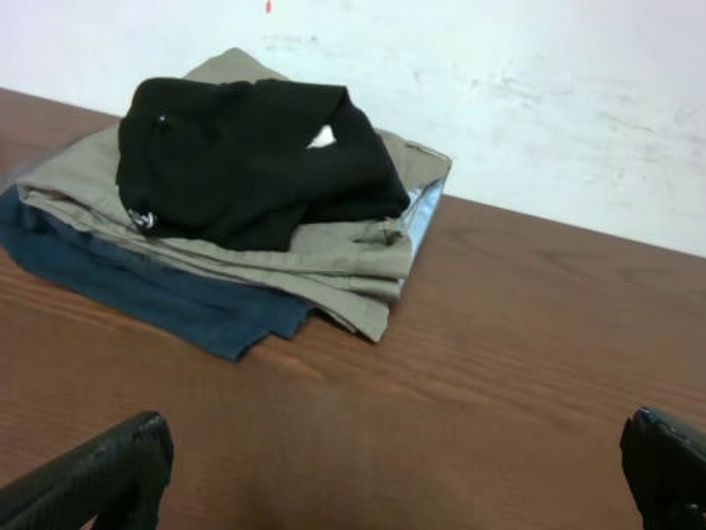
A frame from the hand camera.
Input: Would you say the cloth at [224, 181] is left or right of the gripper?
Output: left
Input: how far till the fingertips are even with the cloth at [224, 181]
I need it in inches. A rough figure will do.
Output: 10
